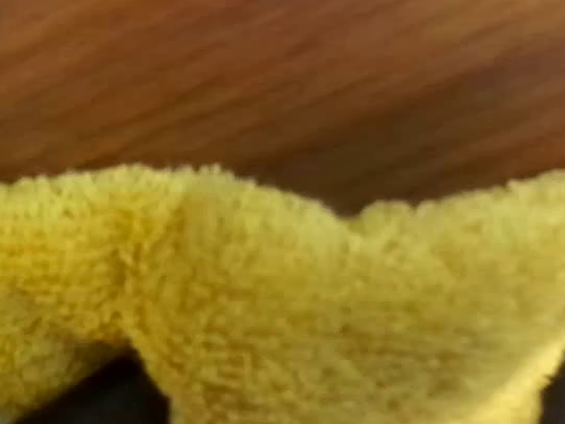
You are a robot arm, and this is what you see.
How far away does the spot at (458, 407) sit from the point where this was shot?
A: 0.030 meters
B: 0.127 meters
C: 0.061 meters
B
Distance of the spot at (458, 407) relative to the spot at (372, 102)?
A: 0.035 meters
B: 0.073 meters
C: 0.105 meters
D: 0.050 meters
D
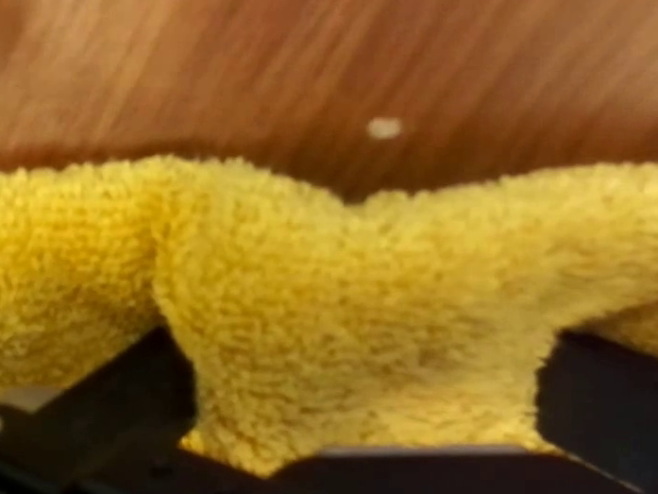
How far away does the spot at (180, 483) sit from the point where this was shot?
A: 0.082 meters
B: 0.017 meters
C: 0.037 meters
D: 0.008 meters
A
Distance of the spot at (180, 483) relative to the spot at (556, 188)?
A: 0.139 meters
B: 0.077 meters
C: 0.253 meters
B
